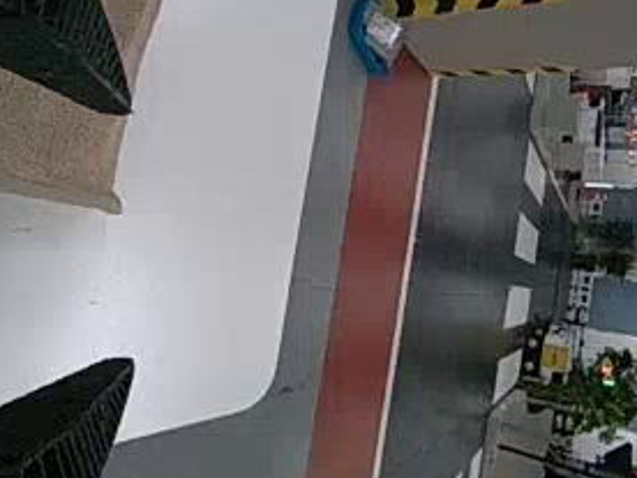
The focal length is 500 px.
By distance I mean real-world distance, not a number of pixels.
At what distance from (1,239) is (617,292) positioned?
630.27 inches

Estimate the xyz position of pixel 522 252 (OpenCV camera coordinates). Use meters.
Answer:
(2.836, 0.191, 6.883)

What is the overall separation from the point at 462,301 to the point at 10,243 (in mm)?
4363

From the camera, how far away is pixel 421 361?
3553 millimetres

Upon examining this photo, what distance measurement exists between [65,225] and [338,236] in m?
1.97

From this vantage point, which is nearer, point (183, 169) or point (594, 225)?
point (183, 169)

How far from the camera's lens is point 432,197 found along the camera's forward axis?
332.4cm

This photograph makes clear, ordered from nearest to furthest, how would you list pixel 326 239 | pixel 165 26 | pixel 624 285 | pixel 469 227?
1. pixel 165 26
2. pixel 326 239
3. pixel 469 227
4. pixel 624 285

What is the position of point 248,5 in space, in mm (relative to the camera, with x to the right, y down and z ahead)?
(-58, -192, 411)

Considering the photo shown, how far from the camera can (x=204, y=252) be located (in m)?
0.40

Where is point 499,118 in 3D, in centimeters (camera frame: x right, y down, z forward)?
(174.4, -115.6, 475.9)

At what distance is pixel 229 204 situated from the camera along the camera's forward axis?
419 millimetres

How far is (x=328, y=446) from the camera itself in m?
2.44

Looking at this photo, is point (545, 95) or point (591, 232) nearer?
point (545, 95)

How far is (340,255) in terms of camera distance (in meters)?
2.29

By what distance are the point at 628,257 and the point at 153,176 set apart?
15614mm

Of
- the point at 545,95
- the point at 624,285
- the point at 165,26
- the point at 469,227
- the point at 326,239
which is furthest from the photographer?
the point at 624,285

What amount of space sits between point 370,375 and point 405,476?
1257 mm

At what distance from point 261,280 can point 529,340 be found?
342.31 inches

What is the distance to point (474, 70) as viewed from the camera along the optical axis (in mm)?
2806

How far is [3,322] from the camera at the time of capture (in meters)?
0.28

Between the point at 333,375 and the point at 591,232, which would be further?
the point at 591,232

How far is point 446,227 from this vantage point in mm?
3686
